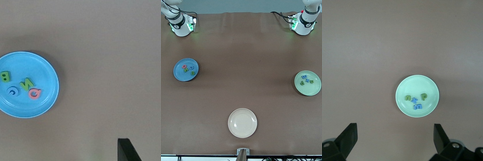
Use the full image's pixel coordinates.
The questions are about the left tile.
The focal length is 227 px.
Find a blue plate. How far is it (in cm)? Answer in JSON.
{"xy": [17, 65], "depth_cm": 63.1}
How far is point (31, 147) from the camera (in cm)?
71.0
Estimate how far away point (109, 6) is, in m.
0.589
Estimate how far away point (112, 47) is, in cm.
61.9
